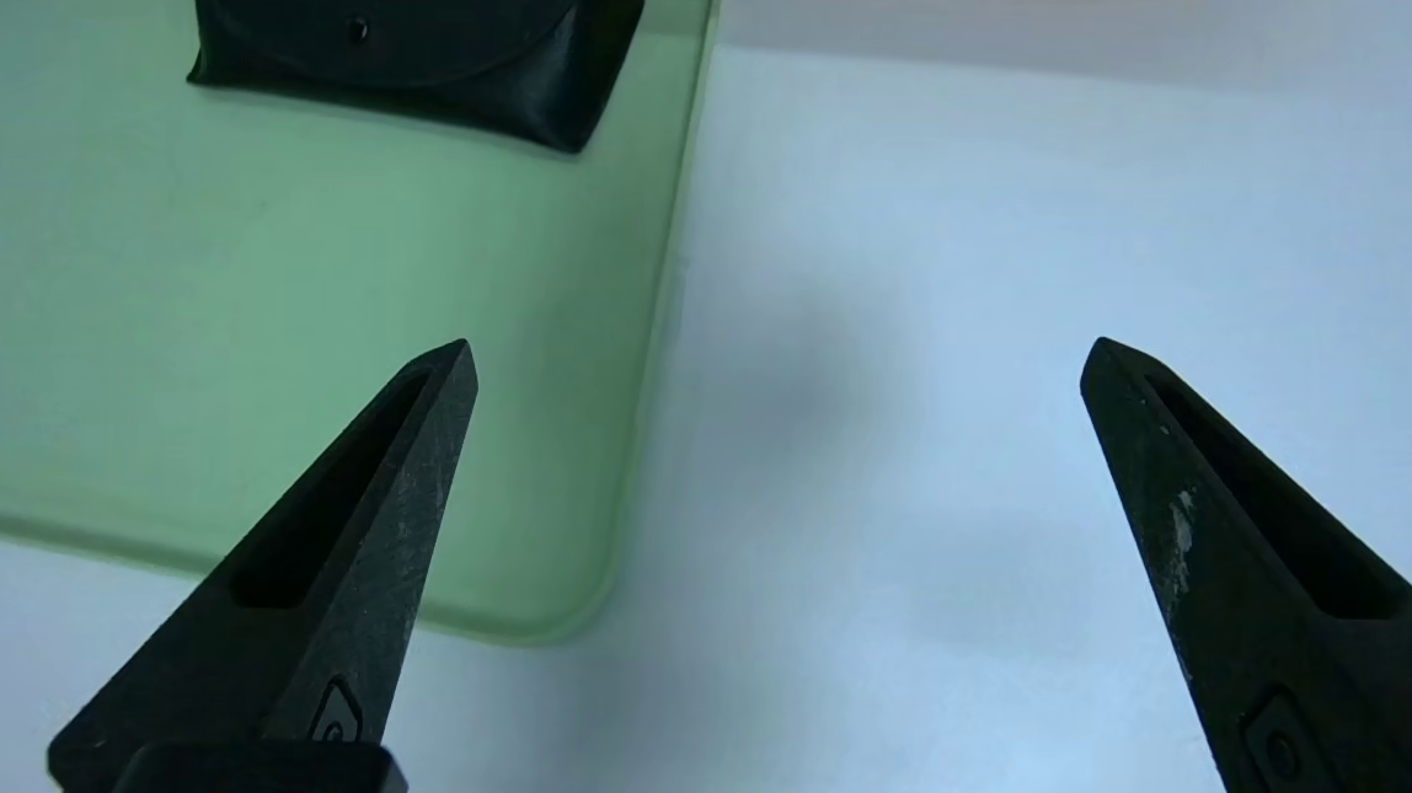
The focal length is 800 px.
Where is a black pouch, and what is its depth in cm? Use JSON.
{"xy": [474, 39], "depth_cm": 27.5}
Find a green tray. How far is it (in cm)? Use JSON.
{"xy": [201, 251], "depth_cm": 30.9}
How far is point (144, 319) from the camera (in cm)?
30.7
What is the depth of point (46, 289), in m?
0.315
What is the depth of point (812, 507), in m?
0.268
